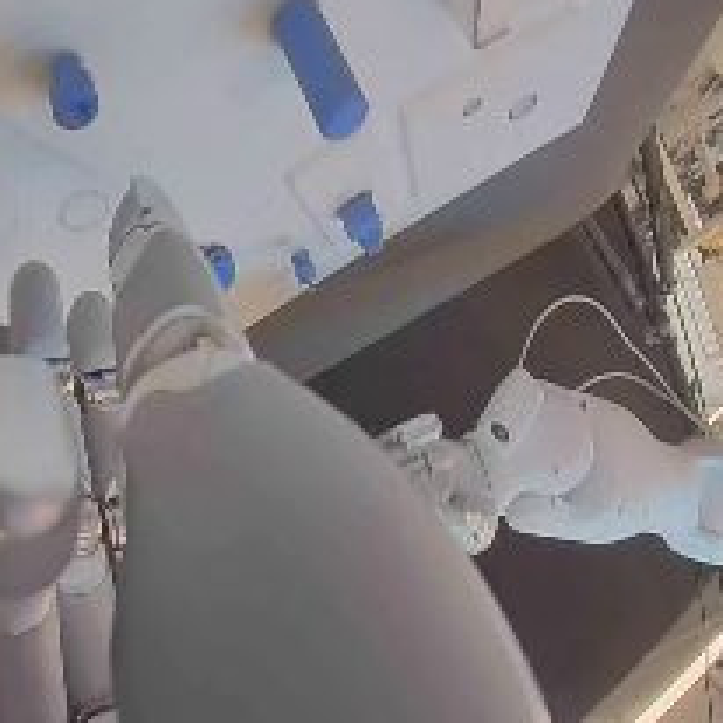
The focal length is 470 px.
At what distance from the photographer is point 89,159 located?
16.0 centimetres

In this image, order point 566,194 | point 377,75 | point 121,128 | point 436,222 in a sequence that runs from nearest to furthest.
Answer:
1. point 121,128
2. point 377,75
3. point 436,222
4. point 566,194

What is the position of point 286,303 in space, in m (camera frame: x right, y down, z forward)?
(-0.069, -0.043, 0.434)

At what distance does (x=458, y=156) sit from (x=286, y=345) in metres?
0.317

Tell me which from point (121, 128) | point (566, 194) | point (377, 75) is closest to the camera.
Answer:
point (121, 128)

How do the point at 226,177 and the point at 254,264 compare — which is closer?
the point at 226,177

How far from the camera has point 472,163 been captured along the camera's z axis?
0.345m

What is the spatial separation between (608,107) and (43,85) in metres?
0.430

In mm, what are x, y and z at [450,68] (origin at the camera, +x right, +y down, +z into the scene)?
(51, -118, 231)

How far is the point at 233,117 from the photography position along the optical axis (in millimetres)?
189

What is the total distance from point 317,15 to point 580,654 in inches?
51.01

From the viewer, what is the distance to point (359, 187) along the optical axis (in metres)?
0.292

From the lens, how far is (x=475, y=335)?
0.822m

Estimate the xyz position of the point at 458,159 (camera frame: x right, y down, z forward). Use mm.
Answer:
(70, -111, 324)

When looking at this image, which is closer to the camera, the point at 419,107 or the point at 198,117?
the point at 198,117

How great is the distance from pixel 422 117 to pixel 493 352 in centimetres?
59.7

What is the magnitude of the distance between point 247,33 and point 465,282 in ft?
2.128

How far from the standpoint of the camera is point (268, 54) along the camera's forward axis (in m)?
0.168

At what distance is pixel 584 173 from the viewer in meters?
0.539

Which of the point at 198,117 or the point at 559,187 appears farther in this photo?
the point at 559,187

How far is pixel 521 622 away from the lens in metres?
1.070

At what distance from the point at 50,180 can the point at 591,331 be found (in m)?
0.817

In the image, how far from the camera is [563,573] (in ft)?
3.587
